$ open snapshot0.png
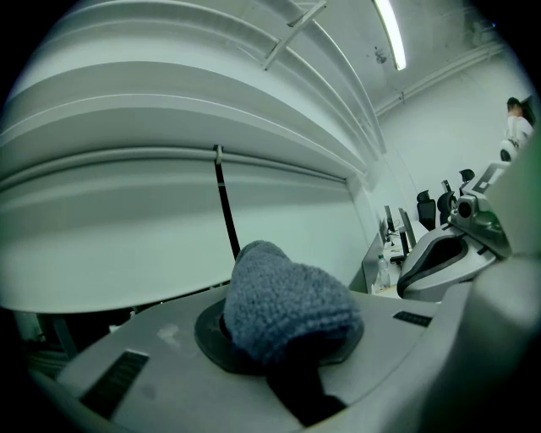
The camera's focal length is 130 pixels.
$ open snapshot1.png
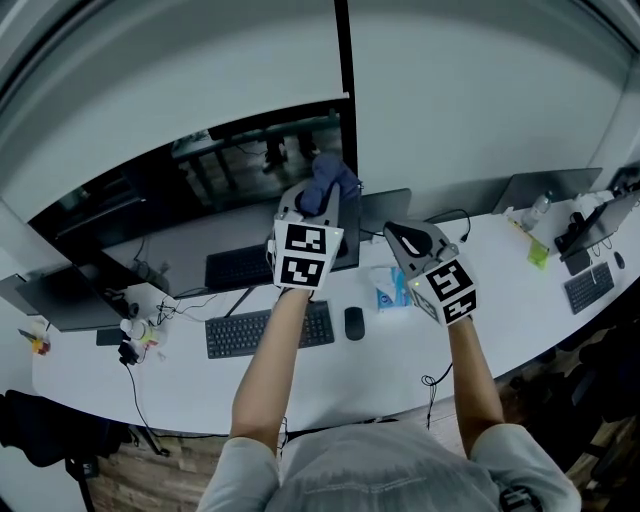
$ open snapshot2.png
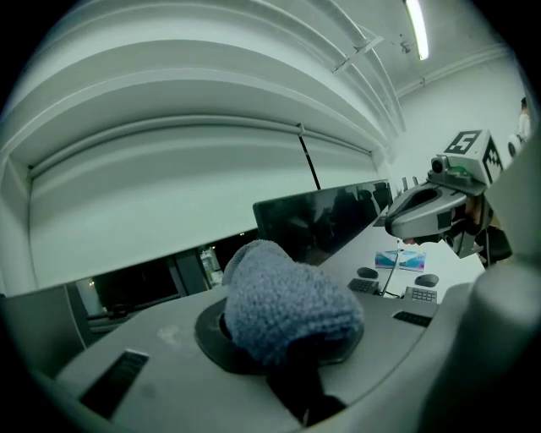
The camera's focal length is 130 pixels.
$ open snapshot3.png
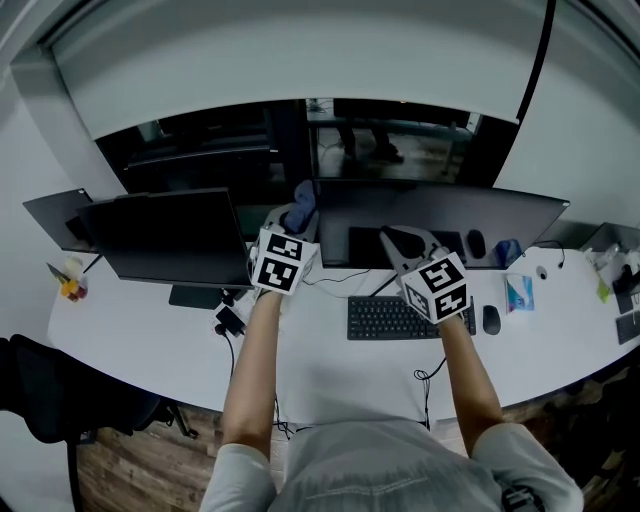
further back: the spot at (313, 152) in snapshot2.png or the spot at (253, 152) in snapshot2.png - the spot at (313, 152) in snapshot2.png
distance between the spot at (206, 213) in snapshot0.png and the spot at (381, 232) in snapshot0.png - 194.7 cm
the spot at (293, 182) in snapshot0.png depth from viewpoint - 90.9 cm
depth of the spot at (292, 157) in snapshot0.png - 86.5 cm
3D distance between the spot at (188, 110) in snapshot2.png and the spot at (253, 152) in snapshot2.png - 37.7 cm
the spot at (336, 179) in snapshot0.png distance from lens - 141.2 cm
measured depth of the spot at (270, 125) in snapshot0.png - 60.6 cm
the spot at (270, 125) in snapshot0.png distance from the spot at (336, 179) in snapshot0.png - 112.2 cm
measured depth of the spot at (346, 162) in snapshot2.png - 113.5 cm
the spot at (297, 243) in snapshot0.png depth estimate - 72.0 cm
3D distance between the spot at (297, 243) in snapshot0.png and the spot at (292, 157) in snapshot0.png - 59.7 cm
